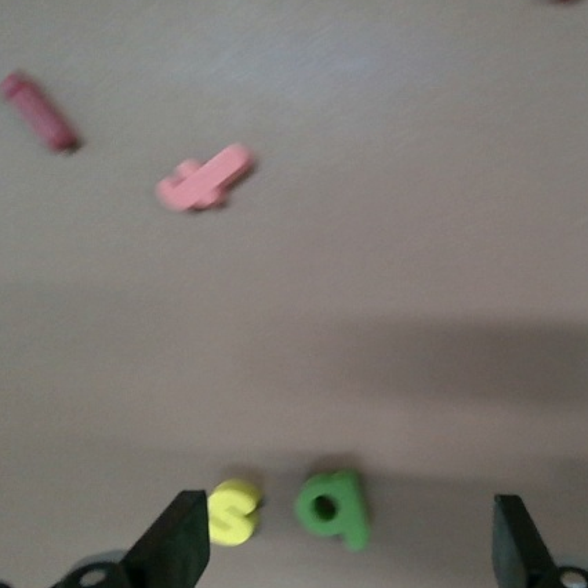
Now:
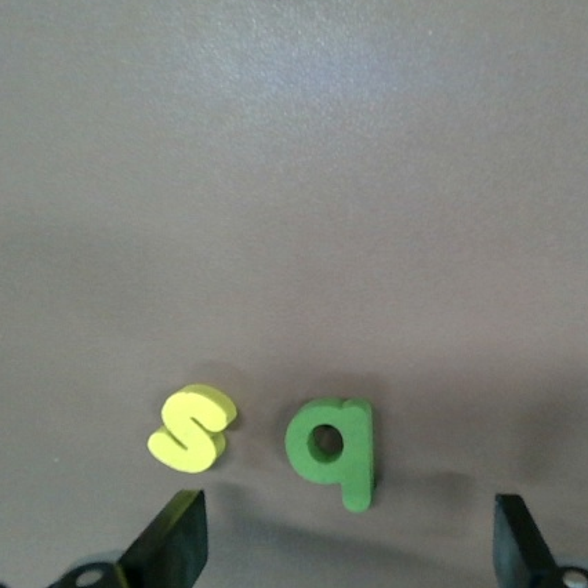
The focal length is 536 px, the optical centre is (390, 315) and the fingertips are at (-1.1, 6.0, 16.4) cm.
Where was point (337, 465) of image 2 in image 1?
[337, 520]
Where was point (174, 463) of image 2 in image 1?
[222, 539]
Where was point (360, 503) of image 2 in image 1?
[358, 543]
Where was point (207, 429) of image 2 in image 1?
[241, 513]
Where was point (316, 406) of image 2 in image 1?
[314, 483]
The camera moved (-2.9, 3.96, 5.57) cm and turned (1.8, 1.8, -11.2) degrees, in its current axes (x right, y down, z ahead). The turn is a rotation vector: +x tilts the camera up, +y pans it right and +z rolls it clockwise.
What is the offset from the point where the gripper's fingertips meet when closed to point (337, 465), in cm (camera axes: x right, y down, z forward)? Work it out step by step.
Match in image 1: (337, 520)
Lens distortion: small
Without the rotation = (337, 520) rotated by (-1.8, -1.8, 11.2) degrees = (278, 524)
Parallax in x = 278 - 337 = -59 px
Pixels from centre = 278 - 390 = -112 px
Depth = (focal length * move right - pixels from centre * move ahead) / parallax = (536 * (-2.9) - (-112) * 5.57) / (-59) = (-1554.4 - (-623.84)) / (-59) = -930.56 / (-59) = 15.8 cm
Right of the camera = (x - centre x) * depth / focal length = (337 - 390) * 15.8 / 536 = -1.6 cm
Down from the camera = (y - centre y) * depth / focal length = (465 - 315) * 15.8 / 536 = 4.4 cm
Offset = (right, down, depth) - fingertips = (-1.6, 4.4, 15.8) - (-1.1, 6.0, 16.4) = (-0.5, -1.6, -0.6) cm
Between the fingers? maybe
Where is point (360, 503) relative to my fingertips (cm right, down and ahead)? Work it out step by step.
Match in image 1: (358, 543)
Lens distortion: small
Without the rotation = (358, 543) rotated by (-1.8, -1.8, 11.2) degrees = (294, 551)
Parallax in x = 294 - 360 = -66 px
Pixels from centre = 294 - 390 = -96 px
Depth = (focal length * move right - pixels from centre * move ahead) / parallax = (536 * (-2.9) - (-96) * 5.57) / (-66) = (-1554.4 - (-534.72)) / (-66) = -1019.68 / (-66) = 15.4 cm
Right of the camera = (x - centre x) * depth / focal length = (360 - 390) * 15.4 / 536 = -0.9 cm
Down from the camera = (y - centre y) * depth / focal length = (503 - 315) * 15.4 / 536 = 5.4 cm
Offset = (right, down, depth) - fingertips = (-0.9, 5.4, 15.4) - (-1.1, 6.0, 16.4) = (0.2, -0.6, -1.0) cm
Between the fingers? yes
